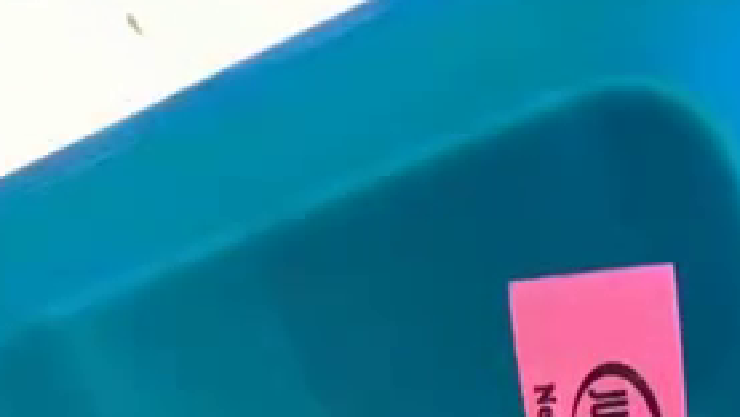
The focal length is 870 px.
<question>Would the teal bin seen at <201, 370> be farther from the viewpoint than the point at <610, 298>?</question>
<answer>yes</answer>
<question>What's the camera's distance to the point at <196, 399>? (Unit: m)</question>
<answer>approximately 0.137 m</answer>
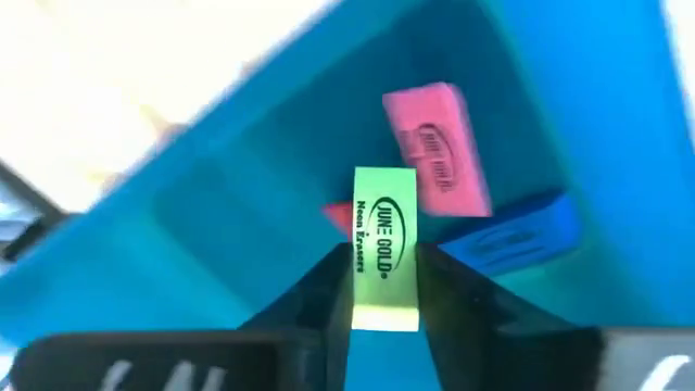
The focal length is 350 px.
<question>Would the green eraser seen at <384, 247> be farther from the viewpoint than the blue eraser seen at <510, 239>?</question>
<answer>no</answer>
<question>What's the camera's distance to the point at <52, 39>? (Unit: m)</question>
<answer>approximately 0.127 m</answer>
